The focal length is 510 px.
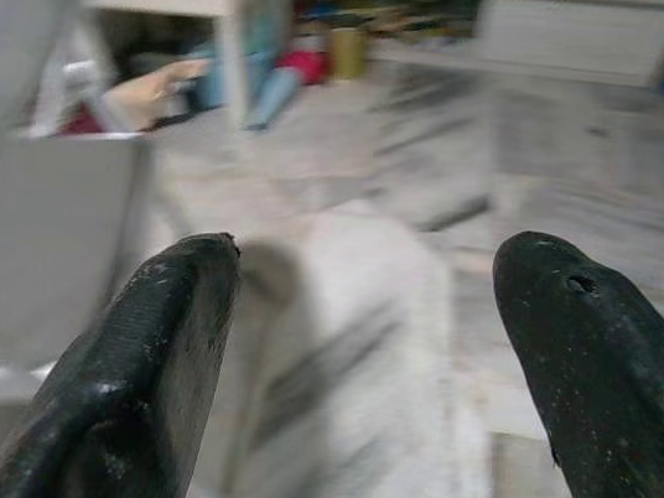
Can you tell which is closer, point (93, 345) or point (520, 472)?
point (93, 345)

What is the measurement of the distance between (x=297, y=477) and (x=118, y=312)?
78.6 centimetres

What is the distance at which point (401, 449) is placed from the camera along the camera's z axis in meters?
0.796

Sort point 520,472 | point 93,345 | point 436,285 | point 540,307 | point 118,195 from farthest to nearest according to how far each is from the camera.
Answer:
point 436,285, point 520,472, point 118,195, point 540,307, point 93,345

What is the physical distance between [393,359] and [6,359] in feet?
2.003

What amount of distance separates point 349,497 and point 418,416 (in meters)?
0.163

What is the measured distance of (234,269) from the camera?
96 mm

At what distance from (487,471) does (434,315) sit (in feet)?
0.922

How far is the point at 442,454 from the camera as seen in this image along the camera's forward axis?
2.592ft

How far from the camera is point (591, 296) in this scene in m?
0.071

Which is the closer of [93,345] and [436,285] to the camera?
[93,345]

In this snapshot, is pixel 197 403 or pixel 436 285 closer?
pixel 197 403

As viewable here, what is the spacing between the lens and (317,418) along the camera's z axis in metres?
0.829

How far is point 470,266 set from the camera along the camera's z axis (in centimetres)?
102.9

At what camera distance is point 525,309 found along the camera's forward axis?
8.7cm

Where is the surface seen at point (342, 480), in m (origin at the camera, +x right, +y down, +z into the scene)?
(0.016, 0.346, 0.773)

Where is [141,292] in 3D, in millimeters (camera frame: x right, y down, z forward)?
(-26, 6, 69)

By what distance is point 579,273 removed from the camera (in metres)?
0.077

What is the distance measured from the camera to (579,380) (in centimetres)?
6.9

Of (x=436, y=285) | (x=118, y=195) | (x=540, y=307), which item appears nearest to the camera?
(x=540, y=307)

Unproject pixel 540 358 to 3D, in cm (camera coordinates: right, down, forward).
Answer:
(3.3, 1.7, 8.1)

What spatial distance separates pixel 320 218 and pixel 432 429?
0.504 meters
